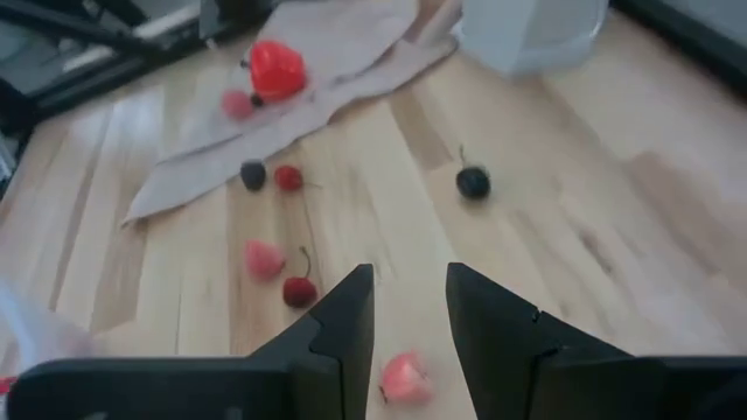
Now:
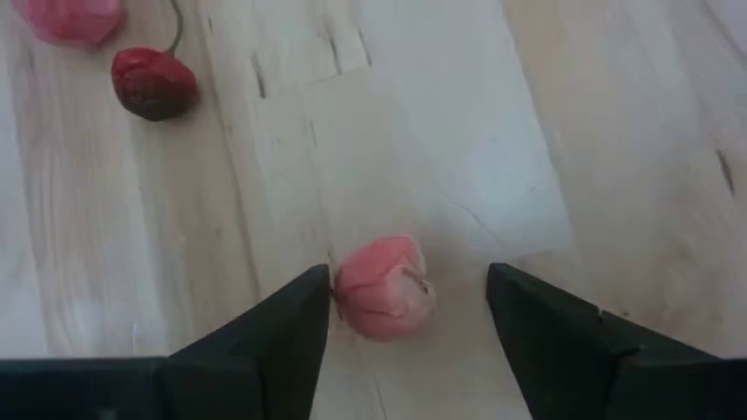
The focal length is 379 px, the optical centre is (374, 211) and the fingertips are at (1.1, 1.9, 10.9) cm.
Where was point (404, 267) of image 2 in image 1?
[411, 366]
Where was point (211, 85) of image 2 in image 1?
[321, 290]
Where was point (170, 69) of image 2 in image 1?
[306, 285]
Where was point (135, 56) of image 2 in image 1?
[292, 281]
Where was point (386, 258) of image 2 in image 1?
[402, 359]
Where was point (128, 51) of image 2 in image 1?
[289, 279]
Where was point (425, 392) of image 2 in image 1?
out of view
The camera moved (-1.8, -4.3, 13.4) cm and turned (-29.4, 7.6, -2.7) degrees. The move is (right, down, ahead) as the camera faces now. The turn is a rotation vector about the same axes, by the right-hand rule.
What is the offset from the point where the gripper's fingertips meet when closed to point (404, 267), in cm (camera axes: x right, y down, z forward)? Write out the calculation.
Same point in image 1: (411, 366)
Lens distortion: small
Corrected for the turn = (411, 366) rotated by (29.4, -7.6, 2.7) degrees = (356, 163)
Disparity in y = 163 - 267 = -104 px
Pixels from centre = 163 - 211 = -48 px
Depth = (focal length * move down - pixels from centre * move ahead) / disparity = (379 * (-4.3) - (-48) * 13.4) / (-104) = (-1629.7 - (-643.2)) / (-104) = -986.5 / (-104) = 9.5 cm
Right of the camera = (x - centre x) * depth / focal length = (404 - 374) * 9.5 / 379 = 0.8 cm
Down from the camera = (y - centre y) * depth / focal length = (267 - 211) * 9.5 / 379 = 1.4 cm
Offset = (right, down, depth) - fingertips = (0.8, 1.4, 9.5) - (1.1, 1.9, 10.9) = (-0.3, -0.5, -1.4) cm
Between the fingers? yes
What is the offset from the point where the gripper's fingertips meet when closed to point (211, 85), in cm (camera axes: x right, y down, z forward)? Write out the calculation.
Same point in image 1: (321, 290)
Lens distortion: small
Corrected for the turn = (321, 290) rotated by (29.4, -7.6, 2.7) degrees = (266, 86)
Disparity in x = 266 - 211 = 55 px
Pixels from centre = 266 - 374 = -108 px
Depth = (focal length * move right - pixels from centre * move ahead) / disparity = (379 * (-1.8) - (-108) * 13.4) / 55 = (-682.2 - (-1447.2)) / 55 = 765 / 55 = 13.9 cm
Right of the camera = (x - centre x) * depth / focal length = (211 - 374) * 13.9 / 379 = -6.0 cm
Down from the camera = (y - centre y) * depth / focal length = (85 - 211) * 13.9 / 379 = -4.6 cm
Offset = (right, down, depth) - fingertips = (-6.0, -4.6, 13.9) - (1.1, 1.9, 10.9) = (-7.1, -6.5, 3.0) cm
Between the fingers? no
